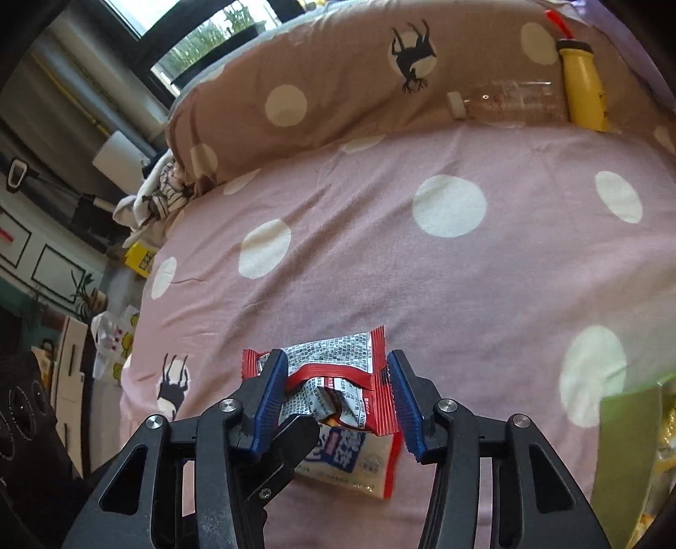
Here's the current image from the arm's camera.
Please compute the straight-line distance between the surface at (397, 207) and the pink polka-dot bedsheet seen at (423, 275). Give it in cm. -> 7.3cm
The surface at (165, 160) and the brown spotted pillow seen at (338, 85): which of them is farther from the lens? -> The surface at (165, 160)
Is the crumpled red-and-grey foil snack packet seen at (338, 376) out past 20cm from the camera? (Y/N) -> N
